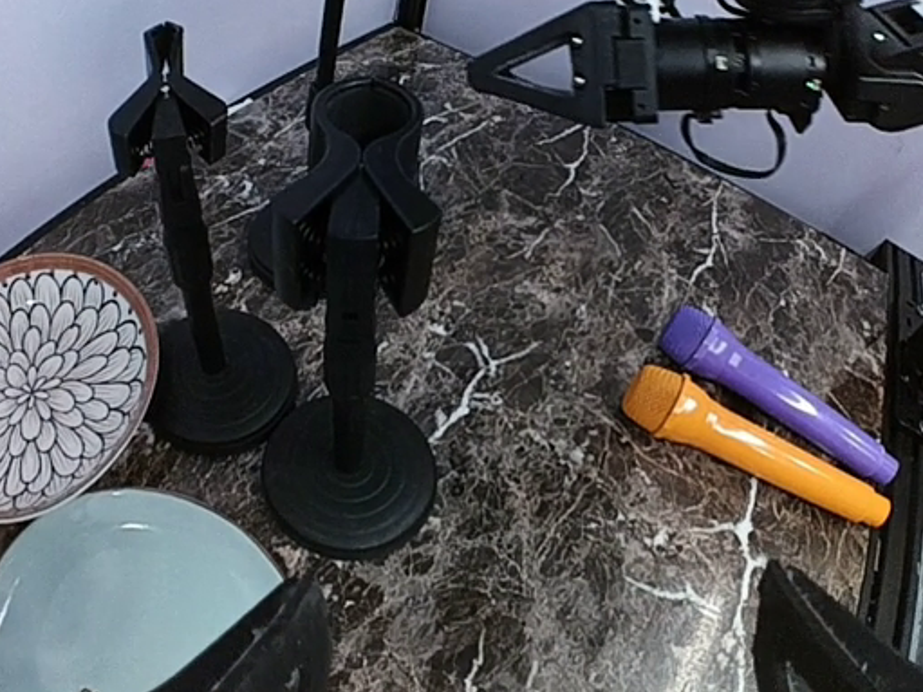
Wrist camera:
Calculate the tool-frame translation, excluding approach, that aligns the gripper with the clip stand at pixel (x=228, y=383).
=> 0.196 metres to the left; 0.119 metres down.
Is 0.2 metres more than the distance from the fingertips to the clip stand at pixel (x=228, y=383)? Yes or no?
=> No.
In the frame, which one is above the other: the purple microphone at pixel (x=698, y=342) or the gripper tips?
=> The purple microphone at pixel (x=698, y=342).
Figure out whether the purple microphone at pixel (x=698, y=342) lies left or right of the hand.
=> Right.
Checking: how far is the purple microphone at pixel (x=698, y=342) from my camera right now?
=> 0.453 metres.
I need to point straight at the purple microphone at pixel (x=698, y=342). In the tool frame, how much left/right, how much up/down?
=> 0.123 metres to the right; 0.138 metres down.
